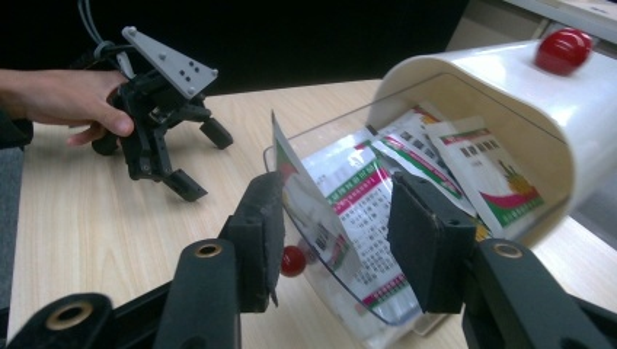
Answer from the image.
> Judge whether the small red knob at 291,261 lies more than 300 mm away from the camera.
No
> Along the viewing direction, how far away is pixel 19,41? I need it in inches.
22.8 in
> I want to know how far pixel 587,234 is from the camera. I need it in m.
0.406 m
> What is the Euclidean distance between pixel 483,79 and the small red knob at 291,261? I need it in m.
0.137 m
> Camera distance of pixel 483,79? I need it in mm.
159 mm
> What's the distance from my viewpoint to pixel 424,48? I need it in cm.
130.7 cm
